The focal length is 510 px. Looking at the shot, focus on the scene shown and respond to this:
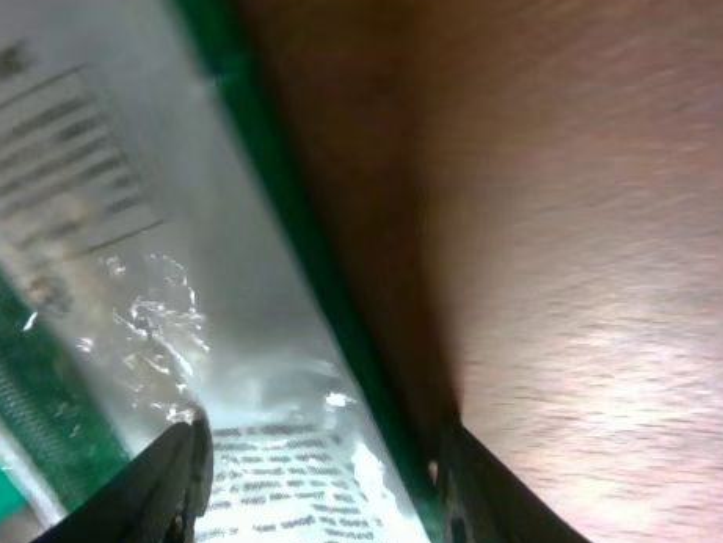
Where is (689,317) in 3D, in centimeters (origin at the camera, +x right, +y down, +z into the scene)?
(5.1, 0.7, 8.4)

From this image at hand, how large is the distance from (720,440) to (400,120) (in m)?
0.078

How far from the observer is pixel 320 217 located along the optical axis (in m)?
0.083

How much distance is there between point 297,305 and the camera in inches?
3.43

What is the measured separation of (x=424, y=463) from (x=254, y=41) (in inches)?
3.21

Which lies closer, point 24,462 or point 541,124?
point 541,124

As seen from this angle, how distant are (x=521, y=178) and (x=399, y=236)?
20mm

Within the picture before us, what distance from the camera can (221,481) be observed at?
10.5 cm

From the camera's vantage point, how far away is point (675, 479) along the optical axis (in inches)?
3.88

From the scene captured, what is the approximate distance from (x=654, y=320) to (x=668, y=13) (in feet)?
0.147

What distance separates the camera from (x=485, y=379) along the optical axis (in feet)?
0.308

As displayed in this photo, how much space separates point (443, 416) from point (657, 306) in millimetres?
40

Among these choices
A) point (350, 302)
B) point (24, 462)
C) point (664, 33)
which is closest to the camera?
point (664, 33)

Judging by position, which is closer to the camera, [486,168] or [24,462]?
[486,168]

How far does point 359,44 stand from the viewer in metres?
0.071

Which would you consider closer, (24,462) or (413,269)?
(413,269)

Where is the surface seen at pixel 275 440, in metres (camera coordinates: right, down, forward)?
(-0.017, 0.033, 0.099)

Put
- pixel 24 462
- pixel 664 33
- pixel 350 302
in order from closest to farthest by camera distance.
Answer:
1. pixel 664 33
2. pixel 350 302
3. pixel 24 462

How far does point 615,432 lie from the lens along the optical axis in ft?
0.313

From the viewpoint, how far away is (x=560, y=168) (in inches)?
3.05

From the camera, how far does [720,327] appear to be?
0.277 ft

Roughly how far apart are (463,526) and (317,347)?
36 mm

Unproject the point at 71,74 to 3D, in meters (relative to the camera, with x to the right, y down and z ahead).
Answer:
(-0.045, -0.030, 0.073)
